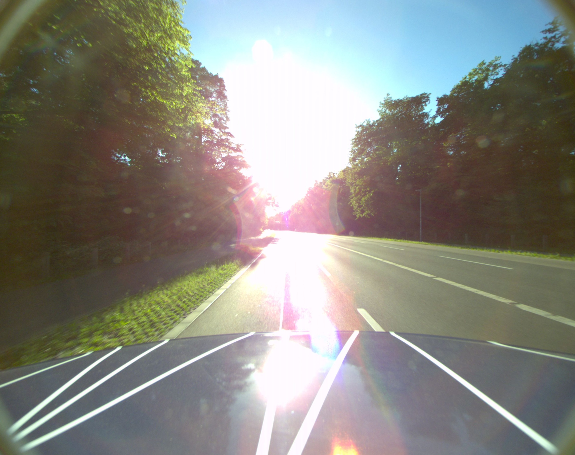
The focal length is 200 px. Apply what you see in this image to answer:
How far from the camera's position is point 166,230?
1434 cm

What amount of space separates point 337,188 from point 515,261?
56.9 metres

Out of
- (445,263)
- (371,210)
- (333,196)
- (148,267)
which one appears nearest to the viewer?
(445,263)

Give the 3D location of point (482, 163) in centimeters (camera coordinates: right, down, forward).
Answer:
(1864, -637, 1945)

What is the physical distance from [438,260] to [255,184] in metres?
52.8

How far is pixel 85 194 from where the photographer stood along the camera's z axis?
21.7 feet

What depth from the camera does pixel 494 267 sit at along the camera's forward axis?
7446mm

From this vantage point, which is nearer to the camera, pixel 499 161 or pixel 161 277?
pixel 161 277

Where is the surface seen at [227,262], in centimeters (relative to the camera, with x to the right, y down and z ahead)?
(-298, 161, 991)

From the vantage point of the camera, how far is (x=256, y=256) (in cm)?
1271

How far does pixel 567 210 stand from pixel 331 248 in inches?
547

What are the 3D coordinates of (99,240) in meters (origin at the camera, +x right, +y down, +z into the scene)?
(-10.06, 0.59, 10.72)

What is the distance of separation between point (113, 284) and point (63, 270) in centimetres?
252

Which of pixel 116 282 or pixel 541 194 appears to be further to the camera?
pixel 541 194

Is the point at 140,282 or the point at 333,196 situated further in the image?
the point at 333,196

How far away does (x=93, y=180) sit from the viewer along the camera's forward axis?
832 centimetres

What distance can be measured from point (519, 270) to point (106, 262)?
16802mm

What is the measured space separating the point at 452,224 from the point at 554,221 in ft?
45.1

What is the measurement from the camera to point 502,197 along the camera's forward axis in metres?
17.0

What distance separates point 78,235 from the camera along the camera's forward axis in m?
9.86

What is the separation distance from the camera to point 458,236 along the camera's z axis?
19.1 meters

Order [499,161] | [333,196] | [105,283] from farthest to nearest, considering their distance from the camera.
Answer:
[333,196]
[499,161]
[105,283]

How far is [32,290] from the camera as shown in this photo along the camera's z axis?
227 inches
